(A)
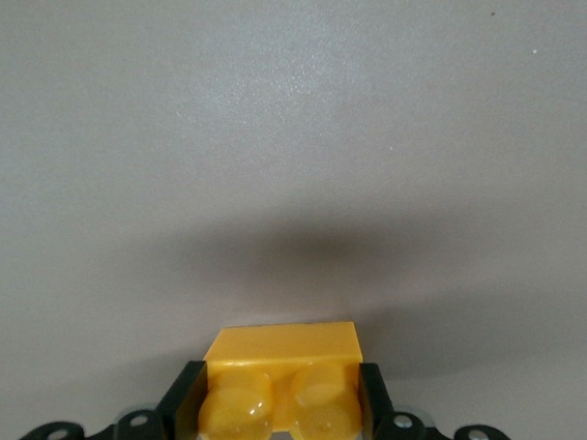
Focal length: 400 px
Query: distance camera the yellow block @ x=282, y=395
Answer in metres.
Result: 0.153
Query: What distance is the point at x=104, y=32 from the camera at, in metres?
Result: 0.169
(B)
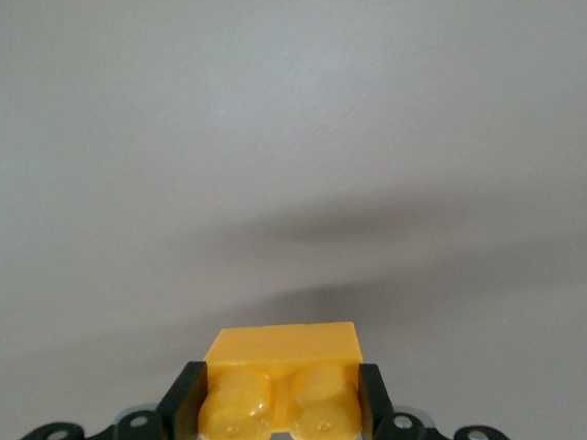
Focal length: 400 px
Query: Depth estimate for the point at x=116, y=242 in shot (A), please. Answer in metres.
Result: 0.183
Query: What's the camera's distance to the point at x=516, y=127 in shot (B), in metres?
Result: 0.271
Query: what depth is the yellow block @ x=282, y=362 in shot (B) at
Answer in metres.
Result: 0.155
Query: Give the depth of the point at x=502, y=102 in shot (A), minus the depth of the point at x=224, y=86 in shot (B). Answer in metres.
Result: -0.113
